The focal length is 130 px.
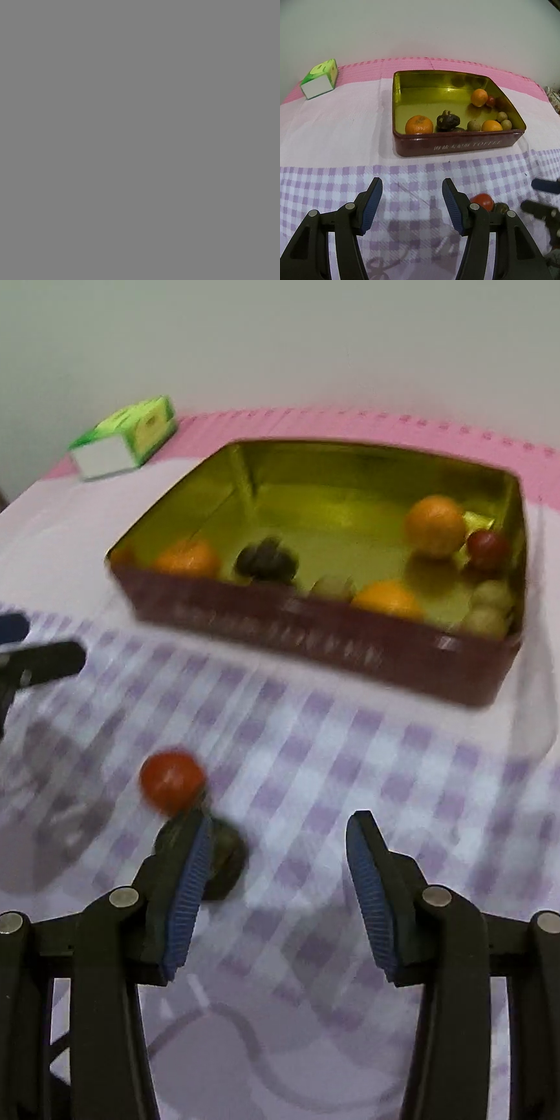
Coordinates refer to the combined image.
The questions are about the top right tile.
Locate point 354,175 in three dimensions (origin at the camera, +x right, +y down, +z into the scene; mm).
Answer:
(-94, 51, 169)

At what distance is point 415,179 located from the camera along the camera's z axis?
6.89 inches

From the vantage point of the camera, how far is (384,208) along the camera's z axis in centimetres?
14.7

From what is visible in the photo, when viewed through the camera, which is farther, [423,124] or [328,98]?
[328,98]

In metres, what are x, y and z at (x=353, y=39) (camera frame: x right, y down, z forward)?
(-0.219, -0.350, 0.314)

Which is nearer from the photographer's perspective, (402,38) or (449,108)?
(449,108)

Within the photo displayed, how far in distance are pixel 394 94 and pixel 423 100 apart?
0.084 meters

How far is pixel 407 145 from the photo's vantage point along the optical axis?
0.560 ft

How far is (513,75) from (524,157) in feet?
1.462

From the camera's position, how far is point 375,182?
0.105 meters

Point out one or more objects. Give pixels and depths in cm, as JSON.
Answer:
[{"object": "tomato", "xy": [483, 200], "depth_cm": 13.8}, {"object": "dark red tin", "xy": [454, 144], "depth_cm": 18.1}]

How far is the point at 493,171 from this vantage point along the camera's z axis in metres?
0.188

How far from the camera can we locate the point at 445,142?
175mm

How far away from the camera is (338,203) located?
14.3 centimetres

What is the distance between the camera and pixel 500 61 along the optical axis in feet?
1.387

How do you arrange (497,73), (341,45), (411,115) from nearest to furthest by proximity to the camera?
(411,115) < (341,45) < (497,73)

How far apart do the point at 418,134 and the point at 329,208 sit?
0.534 feet

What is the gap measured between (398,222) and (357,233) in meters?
0.095
